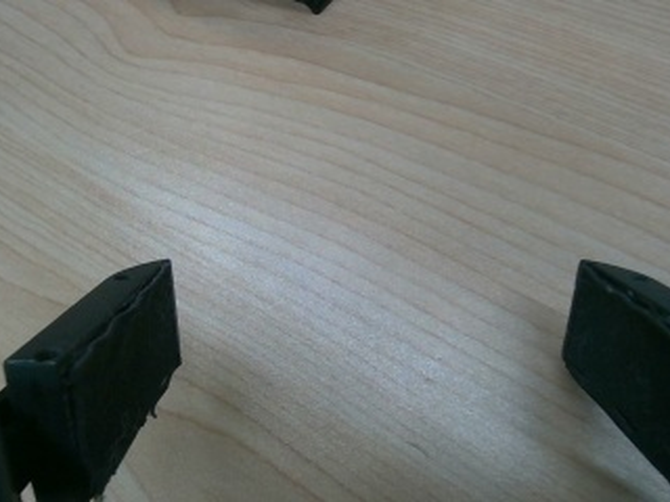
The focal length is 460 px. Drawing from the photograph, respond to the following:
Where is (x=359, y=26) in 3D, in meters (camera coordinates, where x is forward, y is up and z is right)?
(0.152, 0.075, 0.008)

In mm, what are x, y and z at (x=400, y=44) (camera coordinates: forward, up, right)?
(147, 67, 21)

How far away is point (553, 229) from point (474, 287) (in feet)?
0.087

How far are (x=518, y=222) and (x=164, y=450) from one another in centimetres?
10.2

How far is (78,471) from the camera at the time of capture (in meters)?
0.061

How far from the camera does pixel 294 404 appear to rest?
0.104m

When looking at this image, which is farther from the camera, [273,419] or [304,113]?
[304,113]

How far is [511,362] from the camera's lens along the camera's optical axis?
0.335 ft

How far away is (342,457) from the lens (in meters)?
0.098

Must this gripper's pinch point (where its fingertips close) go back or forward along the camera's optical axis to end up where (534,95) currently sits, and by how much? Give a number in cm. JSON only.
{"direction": "forward", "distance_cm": 2.1}

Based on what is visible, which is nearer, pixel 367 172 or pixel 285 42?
pixel 367 172

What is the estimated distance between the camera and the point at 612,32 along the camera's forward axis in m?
0.140

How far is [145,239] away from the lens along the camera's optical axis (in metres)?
0.127

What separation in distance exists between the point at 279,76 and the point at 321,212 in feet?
0.173

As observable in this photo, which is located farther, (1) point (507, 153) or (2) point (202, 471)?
(1) point (507, 153)

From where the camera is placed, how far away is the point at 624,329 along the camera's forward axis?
73 mm

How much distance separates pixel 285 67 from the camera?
148mm

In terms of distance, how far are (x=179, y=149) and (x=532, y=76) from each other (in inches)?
4.29

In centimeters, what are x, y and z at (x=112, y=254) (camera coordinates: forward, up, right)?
(12.8, -0.1, -6.3)

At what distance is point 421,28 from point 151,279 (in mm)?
119

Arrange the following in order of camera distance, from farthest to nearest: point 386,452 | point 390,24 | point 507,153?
point 390,24 → point 507,153 → point 386,452

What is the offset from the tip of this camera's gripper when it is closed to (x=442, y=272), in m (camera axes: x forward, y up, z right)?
(0.001, 0.001, 0.019)

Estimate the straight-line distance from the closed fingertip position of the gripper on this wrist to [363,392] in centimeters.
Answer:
2.7

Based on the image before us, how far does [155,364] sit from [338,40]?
11.9cm

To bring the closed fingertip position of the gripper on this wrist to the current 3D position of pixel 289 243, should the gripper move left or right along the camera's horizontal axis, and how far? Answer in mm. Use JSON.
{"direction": "left", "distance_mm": 20}

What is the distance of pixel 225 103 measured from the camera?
144 mm

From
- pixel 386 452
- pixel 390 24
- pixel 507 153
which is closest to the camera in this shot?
pixel 386 452
